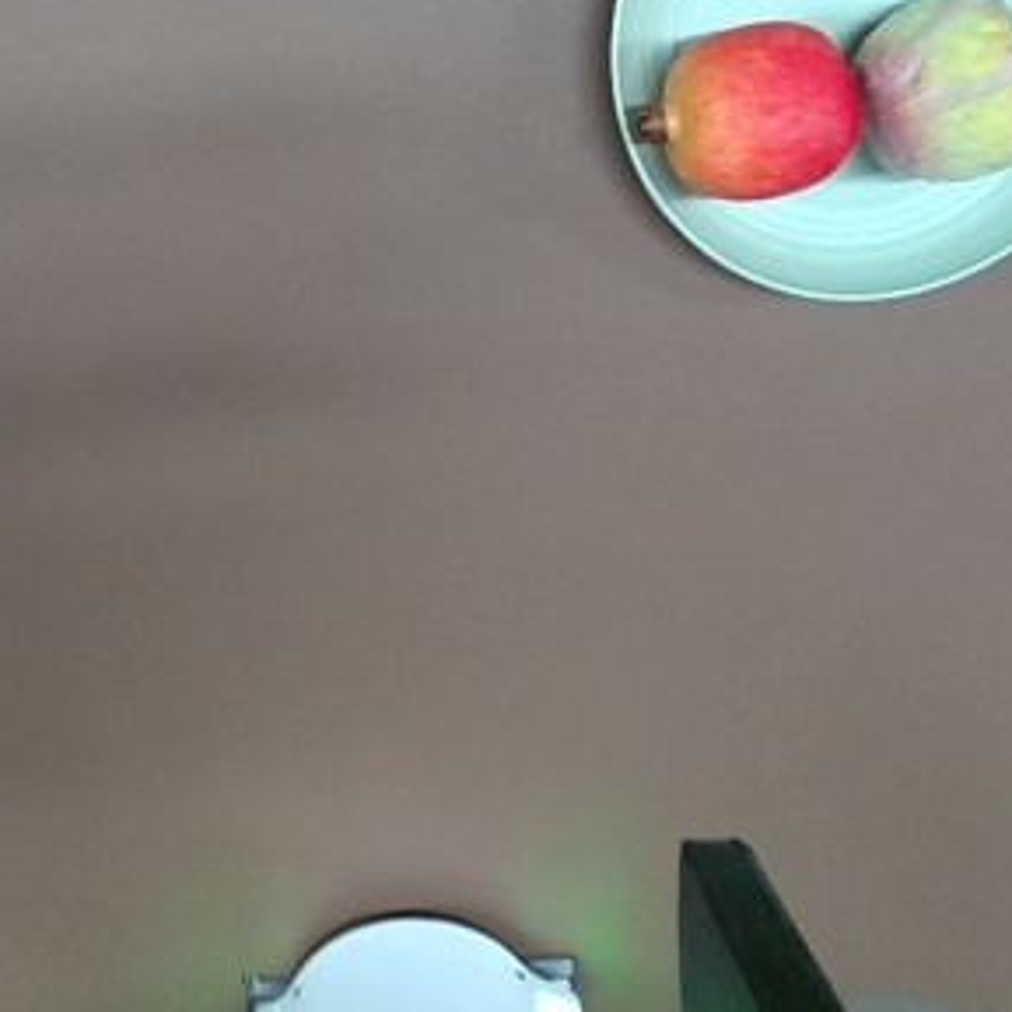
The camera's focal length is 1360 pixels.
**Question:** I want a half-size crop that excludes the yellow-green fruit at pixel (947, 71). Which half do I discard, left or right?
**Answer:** Right.

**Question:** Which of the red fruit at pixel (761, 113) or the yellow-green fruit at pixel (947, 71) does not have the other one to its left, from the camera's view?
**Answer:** The red fruit.

